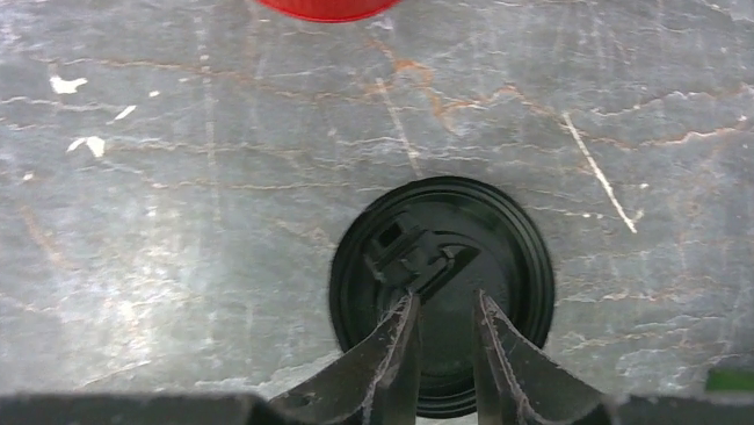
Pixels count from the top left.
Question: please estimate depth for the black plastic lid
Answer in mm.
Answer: Roughly 201 millimetres.

